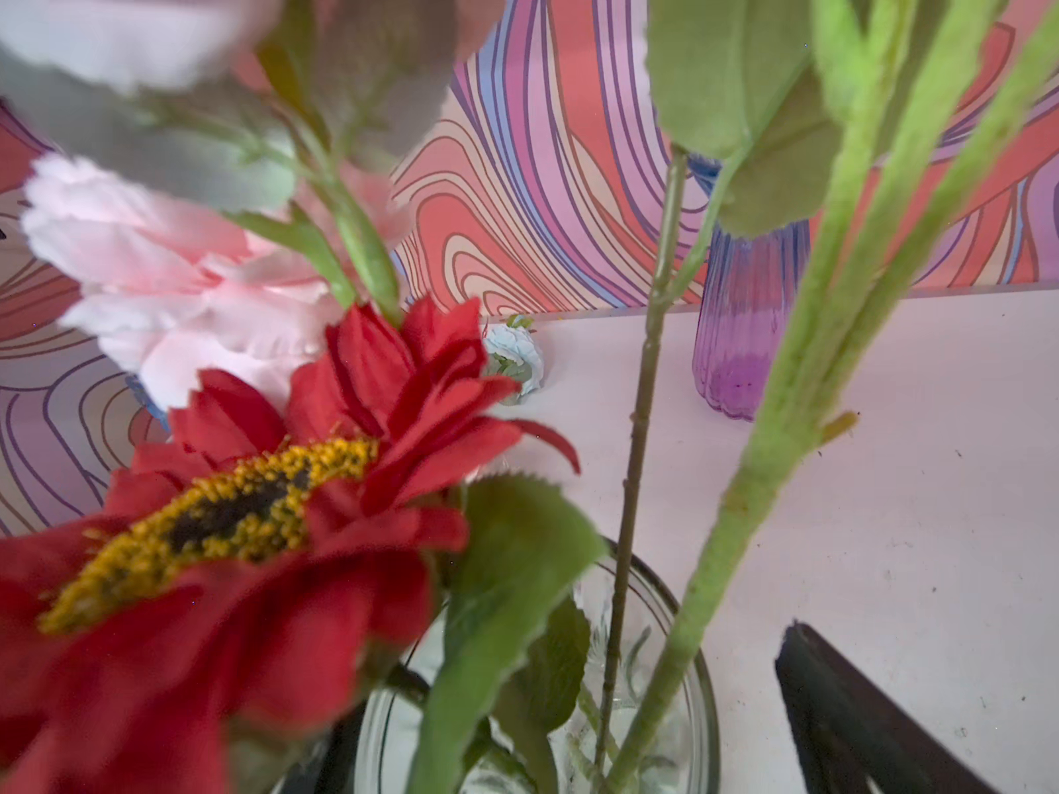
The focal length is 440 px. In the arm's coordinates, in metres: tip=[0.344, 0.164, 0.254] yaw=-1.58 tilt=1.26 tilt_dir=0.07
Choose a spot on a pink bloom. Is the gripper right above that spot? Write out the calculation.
Pink bloom: pixel (196, 296)
Spot straight below the gripper: (667, 786)
Gap right in the picture ~ -0.057 m
Gap up in the picture ~ 0.044 m
Picture right, in the arm's axes = (cos(yaw), sin(yaw)) = (cos(-1.58), sin(-1.58)) = (-0.009, -1.000)
Picture up, in the arm's axes = (-sin(yaw), cos(yaw)) = (1.000, -0.009)
Move = gap right * picture right + gap up * picture up = -0.057 * (-0.009, -1.000) + 0.044 * (1.000, -0.009) = (0.045, 0.057) m
Target = tip + move = (0.344, 0.164) + (0.045, 0.057) = (0.389, 0.221) m
Distance to move = sqrt(0.045**2 + 0.057**2) = 0.073 m
Lined up (within 0.02 m)? 0.073 >= 0.02, so no
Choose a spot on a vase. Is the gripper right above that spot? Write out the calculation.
Vase: pixel (681, 765)
Spot straight below the gripper: (667, 786)
Gap right in the picture ~ 0.018 m
Gap up in the picture ~ -0.015 m (as if seen from straight overhead; perspective puts the point's pixel above the landing spot)
Picture right, in the arm's axes = (cos(yaw), sin(yaw)) = (cos(-1.58), sin(-1.58)) = (-0.009, -1.000)
Picture up, in the arm's axes = (-sin(yaw), cos(yaw)) = (1.000, -0.009)
Move = gap right * picture right + gap up * picture up = 0.018 * (-0.009, -1.000) + (-0.015) * (1.000, -0.009) = (-0.015, -0.018) m
Target = tip + move = (0.344, 0.164) + (-0.015, -0.018) = (0.329, 0.146) m
Distance to move = sqrt((-0.015)**2 + (-0.018)**2) = 0.023 m
Lined up (within 0.02 m)? 0.023 >= 0.02, so no
